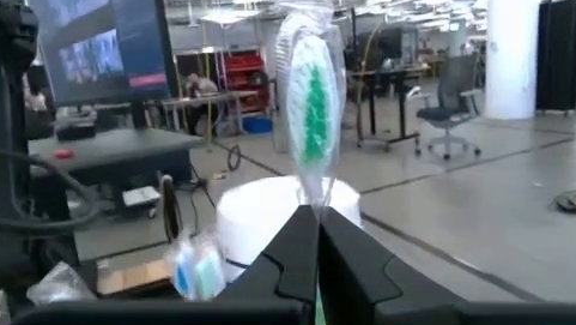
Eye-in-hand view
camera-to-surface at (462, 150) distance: 15.0 ft
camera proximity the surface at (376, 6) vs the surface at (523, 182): the surface at (523, 182)
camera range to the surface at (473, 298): 6.4 ft
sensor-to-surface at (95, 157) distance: 2.9 ft
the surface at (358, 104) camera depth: 17.2 ft
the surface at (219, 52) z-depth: 18.3 ft
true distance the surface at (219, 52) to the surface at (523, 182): 13.6 ft
